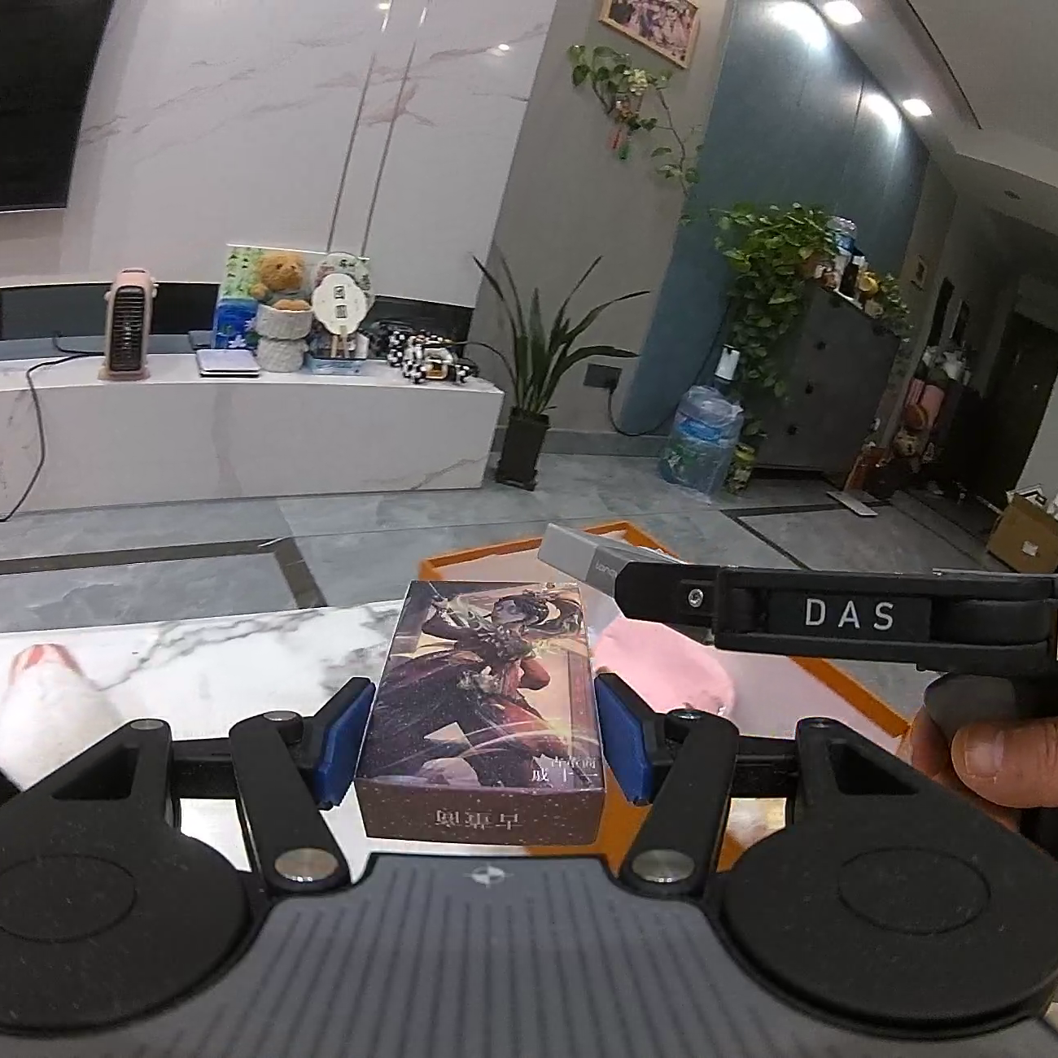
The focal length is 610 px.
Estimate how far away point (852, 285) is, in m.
2.494
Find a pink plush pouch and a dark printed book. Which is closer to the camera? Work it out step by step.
Pink plush pouch: at (666, 666), depth: about 43.8 cm
Dark printed book: at (481, 747), depth: about 12.5 cm
Compare the depths: 12.5 < 43.8
Closer to the camera: dark printed book
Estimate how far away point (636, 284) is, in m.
2.014
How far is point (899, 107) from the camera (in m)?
2.158
